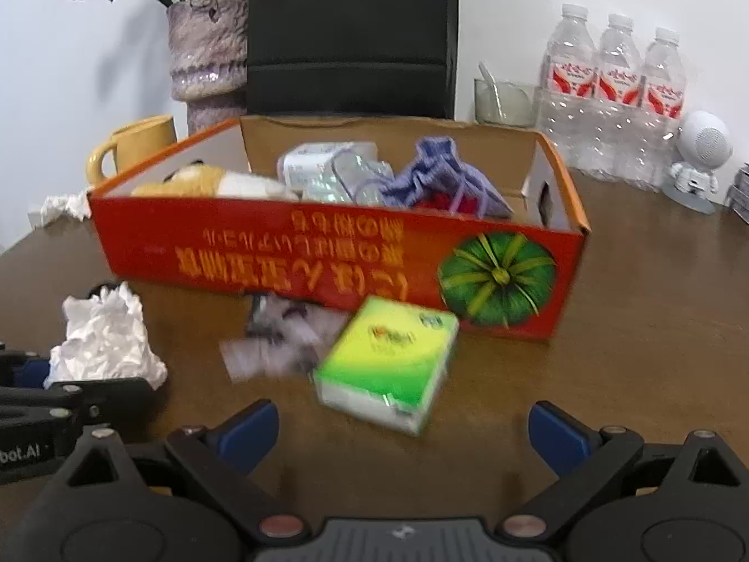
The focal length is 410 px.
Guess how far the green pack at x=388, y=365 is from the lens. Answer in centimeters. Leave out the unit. 18.1
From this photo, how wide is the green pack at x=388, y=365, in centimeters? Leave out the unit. 5.2
